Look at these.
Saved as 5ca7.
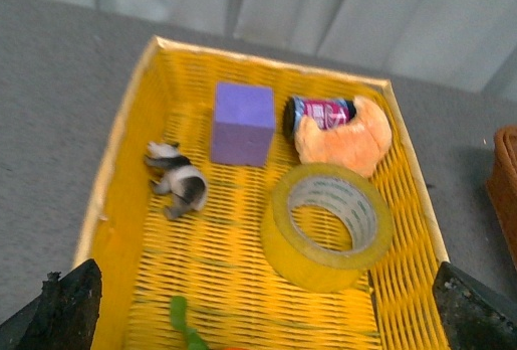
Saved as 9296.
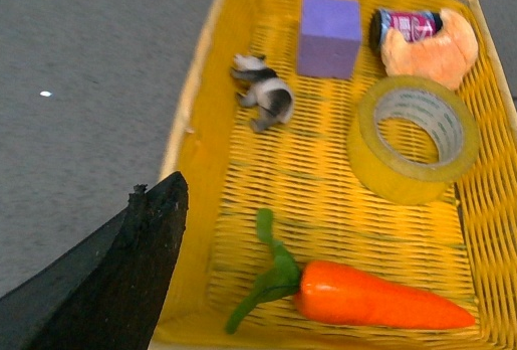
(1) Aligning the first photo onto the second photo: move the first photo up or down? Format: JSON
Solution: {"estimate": "up"}
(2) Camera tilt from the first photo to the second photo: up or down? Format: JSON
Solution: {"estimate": "down"}
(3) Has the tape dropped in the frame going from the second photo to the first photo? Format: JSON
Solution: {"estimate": "yes"}
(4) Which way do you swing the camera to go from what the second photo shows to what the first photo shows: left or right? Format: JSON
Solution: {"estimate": "right"}
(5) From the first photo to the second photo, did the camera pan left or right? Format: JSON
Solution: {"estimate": "left"}
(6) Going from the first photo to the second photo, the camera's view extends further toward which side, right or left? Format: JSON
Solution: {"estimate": "left"}
